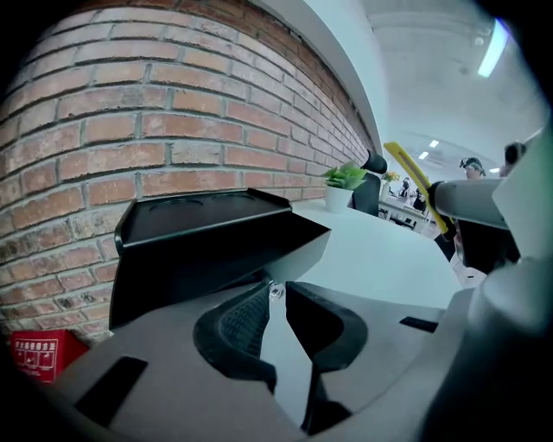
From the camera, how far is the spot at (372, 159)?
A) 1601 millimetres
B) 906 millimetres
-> B)
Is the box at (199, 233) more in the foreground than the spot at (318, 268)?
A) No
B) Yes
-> B)
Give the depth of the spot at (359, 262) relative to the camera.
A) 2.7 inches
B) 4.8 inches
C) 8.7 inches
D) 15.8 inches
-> C)
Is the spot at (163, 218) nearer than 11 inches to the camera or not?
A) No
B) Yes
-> B)
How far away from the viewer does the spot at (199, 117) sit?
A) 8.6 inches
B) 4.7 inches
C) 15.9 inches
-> A)
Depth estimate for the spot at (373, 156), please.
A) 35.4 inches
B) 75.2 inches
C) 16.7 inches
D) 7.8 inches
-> A)
